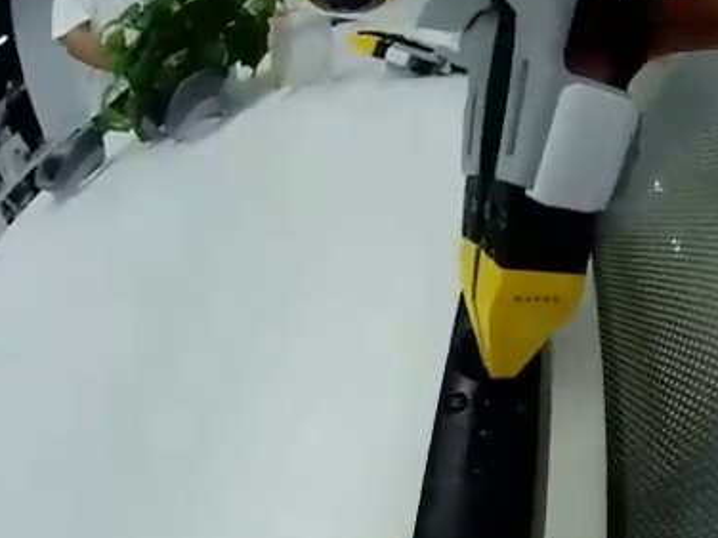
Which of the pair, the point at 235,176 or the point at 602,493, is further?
the point at 235,176

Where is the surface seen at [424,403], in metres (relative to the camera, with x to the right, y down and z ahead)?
(0.025, 0.053, 0.152)

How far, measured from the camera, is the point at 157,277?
0.878 feet

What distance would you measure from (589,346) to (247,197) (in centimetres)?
26.7

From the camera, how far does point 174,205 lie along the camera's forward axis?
349 mm

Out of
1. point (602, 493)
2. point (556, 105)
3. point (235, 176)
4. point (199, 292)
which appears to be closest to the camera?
point (556, 105)

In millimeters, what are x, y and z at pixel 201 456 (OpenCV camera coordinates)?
(-75, 77, 157)

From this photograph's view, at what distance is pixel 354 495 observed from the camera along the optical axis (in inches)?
5.14

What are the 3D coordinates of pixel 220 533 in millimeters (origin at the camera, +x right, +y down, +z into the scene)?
(-63, 98, 130)

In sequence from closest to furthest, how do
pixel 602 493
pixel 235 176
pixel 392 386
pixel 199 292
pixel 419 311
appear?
pixel 602 493 → pixel 392 386 → pixel 419 311 → pixel 199 292 → pixel 235 176

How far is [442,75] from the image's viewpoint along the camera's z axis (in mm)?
480

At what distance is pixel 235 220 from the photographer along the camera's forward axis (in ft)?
0.961

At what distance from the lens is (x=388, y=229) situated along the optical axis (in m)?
0.240

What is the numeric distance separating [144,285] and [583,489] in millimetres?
292

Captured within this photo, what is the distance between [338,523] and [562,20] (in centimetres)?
16.5

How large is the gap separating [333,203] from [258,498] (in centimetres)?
19.3

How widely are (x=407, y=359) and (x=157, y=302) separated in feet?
0.580

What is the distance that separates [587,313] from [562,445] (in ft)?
0.223

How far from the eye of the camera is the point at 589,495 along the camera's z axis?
0.346 ft

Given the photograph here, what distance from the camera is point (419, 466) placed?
133 millimetres

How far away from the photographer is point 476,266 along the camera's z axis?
0.126 m

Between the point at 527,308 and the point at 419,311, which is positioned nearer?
the point at 527,308

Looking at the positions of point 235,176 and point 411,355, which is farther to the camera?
point 235,176
